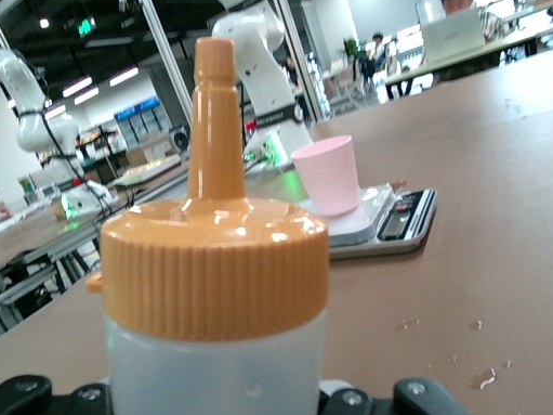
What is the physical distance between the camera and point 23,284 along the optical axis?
127.8 cm

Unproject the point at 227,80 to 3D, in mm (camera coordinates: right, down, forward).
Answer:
(-11, -28, 91)

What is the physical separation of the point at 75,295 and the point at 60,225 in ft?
3.258

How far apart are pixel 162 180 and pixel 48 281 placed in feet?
2.117

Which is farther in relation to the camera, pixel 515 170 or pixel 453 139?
pixel 453 139

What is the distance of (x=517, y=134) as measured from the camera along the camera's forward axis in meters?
0.691

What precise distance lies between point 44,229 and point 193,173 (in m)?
1.755

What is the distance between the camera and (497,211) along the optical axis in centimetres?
46.9

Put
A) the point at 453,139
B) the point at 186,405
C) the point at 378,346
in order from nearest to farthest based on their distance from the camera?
the point at 186,405
the point at 378,346
the point at 453,139

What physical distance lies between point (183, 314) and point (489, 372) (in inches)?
10.36

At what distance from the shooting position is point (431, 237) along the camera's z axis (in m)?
0.464

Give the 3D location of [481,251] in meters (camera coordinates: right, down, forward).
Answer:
(0.194, 0.042, 0.404)

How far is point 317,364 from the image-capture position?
8.9cm

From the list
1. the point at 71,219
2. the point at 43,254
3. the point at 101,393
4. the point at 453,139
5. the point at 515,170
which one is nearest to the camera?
the point at 101,393

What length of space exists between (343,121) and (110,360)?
147.3 centimetres

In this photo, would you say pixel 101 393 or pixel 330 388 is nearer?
pixel 101 393

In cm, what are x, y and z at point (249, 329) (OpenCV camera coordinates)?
(-0.5, 2.1, 7.3)

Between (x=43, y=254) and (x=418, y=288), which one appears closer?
(x=418, y=288)

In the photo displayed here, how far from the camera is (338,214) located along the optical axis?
512 millimetres

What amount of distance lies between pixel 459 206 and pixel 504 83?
79.4 centimetres

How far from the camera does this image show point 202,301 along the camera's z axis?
0.071 metres

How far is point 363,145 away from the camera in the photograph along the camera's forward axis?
101.7 cm

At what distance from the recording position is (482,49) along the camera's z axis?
2.291 m
